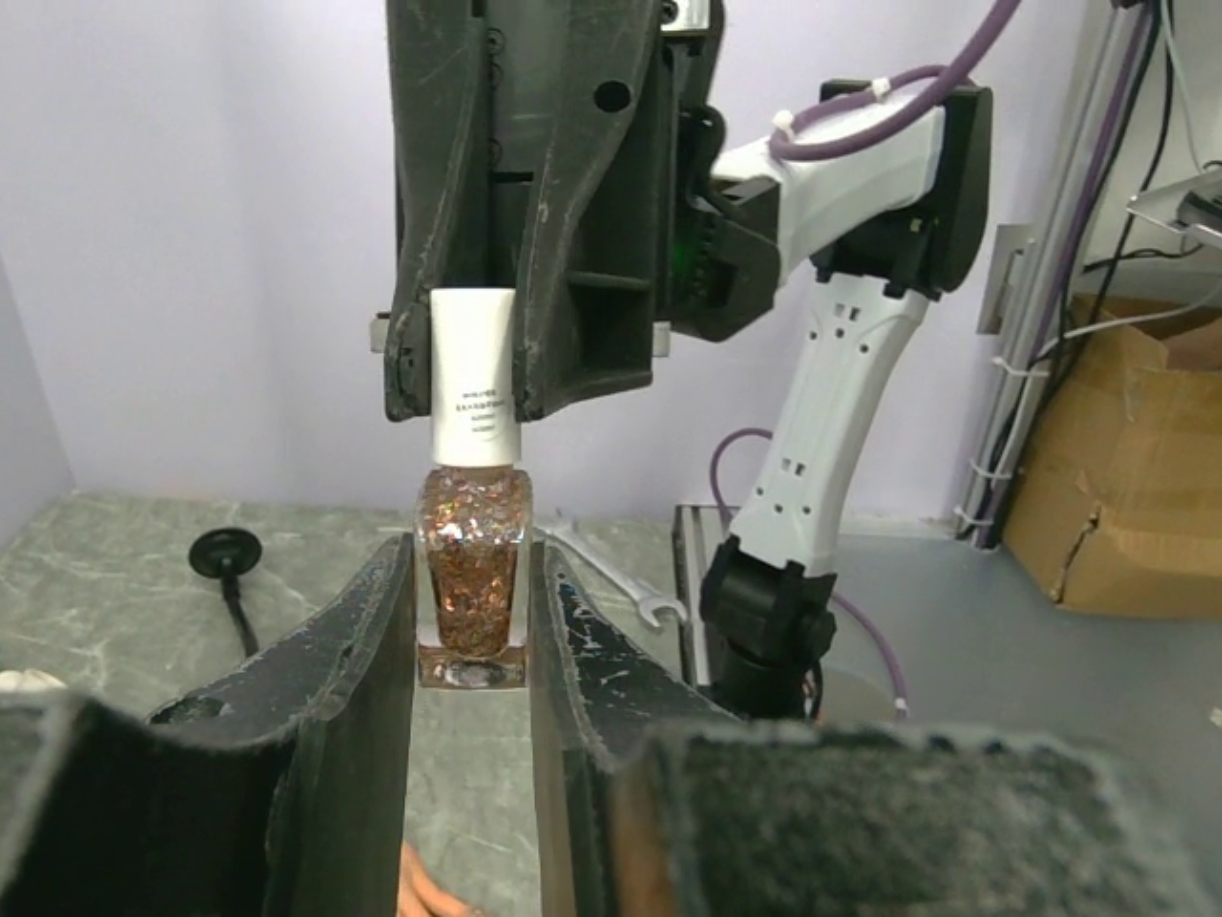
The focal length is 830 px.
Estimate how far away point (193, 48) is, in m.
0.730
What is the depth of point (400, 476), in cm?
91.9
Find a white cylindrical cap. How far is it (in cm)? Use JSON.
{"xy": [474, 379], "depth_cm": 13.5}
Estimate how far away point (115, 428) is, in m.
0.934
